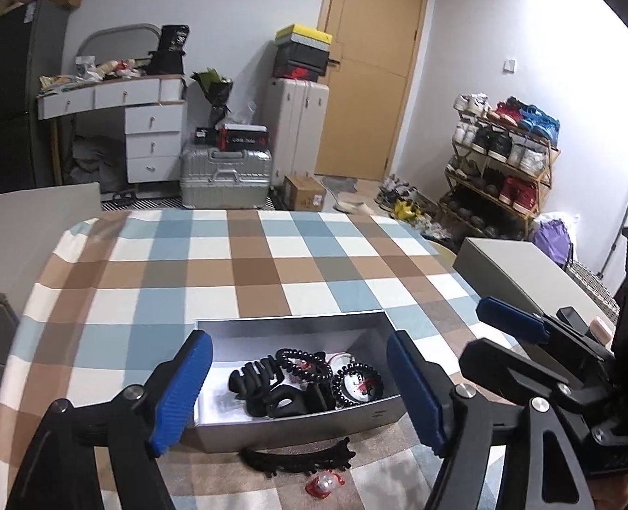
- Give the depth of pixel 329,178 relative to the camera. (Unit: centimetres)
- 228 cm.
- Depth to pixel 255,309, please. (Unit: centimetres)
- 33 cm.
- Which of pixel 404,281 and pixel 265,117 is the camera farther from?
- Pixel 265,117.
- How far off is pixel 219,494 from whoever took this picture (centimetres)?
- 15 cm.
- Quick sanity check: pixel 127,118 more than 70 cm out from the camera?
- Yes.
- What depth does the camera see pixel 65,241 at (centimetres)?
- 32 cm.
